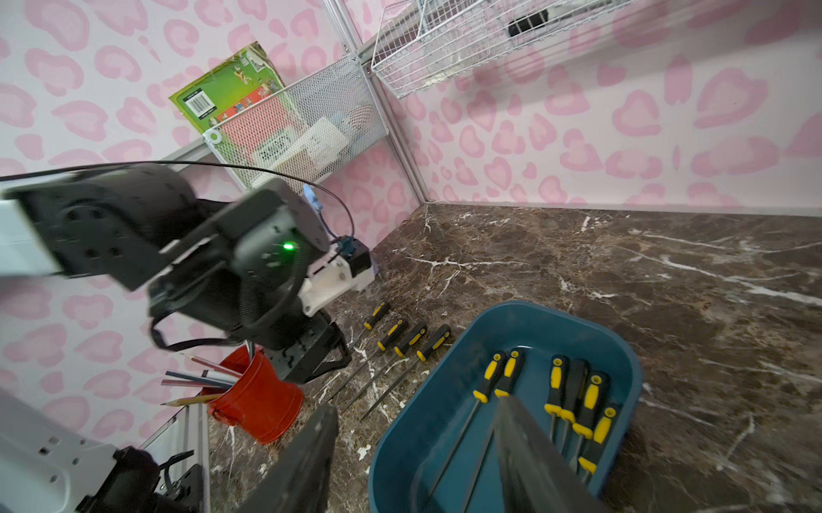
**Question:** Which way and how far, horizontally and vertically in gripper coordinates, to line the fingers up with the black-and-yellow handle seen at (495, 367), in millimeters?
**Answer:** right by 98 millimeters, down by 176 millimeters

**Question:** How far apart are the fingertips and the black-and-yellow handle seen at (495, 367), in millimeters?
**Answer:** around 278 millimeters

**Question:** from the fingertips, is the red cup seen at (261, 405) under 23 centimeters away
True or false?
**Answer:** false

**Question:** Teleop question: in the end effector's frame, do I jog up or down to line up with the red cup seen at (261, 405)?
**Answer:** down

